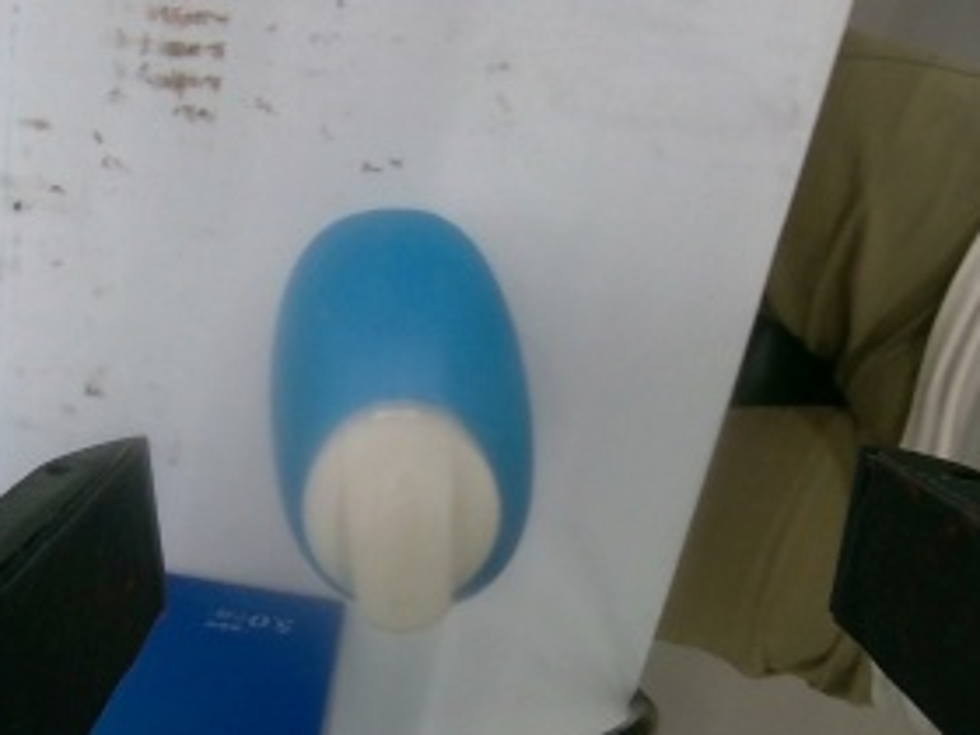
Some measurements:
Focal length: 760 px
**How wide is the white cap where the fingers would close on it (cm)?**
about 3.4 centimetres

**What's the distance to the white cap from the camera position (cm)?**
about 11.6 centimetres

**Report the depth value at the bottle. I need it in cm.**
about 13.5 centimetres

